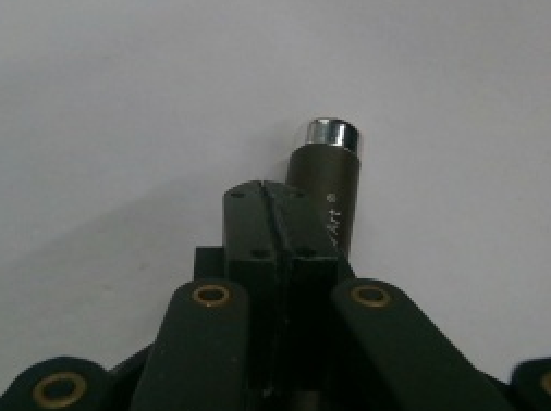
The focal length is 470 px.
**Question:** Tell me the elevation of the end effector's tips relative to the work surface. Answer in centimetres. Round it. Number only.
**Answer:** 2

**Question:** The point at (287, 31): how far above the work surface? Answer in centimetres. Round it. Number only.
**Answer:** 0

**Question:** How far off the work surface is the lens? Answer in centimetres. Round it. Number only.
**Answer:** 12

